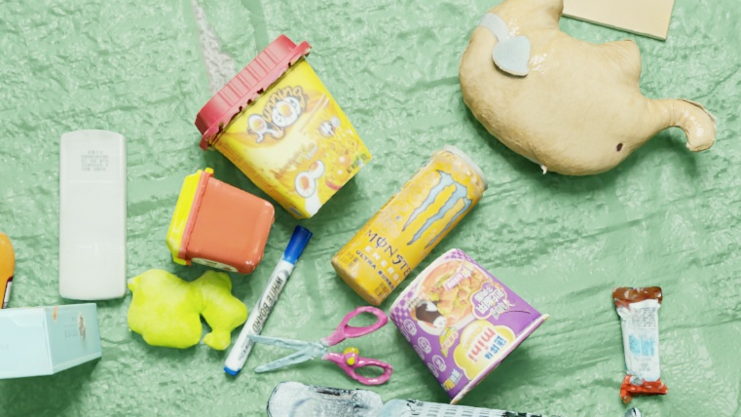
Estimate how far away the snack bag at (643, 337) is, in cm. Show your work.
Edge pixels: (621, 286), (628, 403)
Real size parallel to the image plane ~ 10.5 cm
Apparent size = sqrt((628 - 621)**2 + (403 - 286)**2) = 117 px
Focal length ~ 890 px
Distance = focal length * real size / apparent size = 890 * 10.5 / 117 = 79.9 cm
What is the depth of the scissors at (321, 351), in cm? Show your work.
Edge pixels: (251, 336), (383, 326)
Real size parallel to the image plane ~ 11.5 cm
Apparent size = sqrt((383 - 251)**2 + (336 - 326)**2) = 132 px
Distance = focal length * real size / apparent size = 890 * 11.5 / 132 = 77.5 cm
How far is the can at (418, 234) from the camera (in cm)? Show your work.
Edge pixels: (472, 160), (351, 287)
Real size parallel to the image plane ~ 15.4 cm
Apparent size = sqrt((472 - 351)**2 + (287 - 160)**2) = 175 px
Distance = focal length * real size / apparent size = 890 * 15.4 / 175 = 78.3 cm
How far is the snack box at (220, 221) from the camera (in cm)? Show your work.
Edge pixels: (209, 168), (179, 264)
Real size parallel to the image plane ~ 8.6 cm
Apparent size = sqrt((209 - 179)**2 + (264 - 168)**2) = 101 px
Distance = focal length * real size / apparent size = 890 * 8.6 / 101 = 75.8 cm
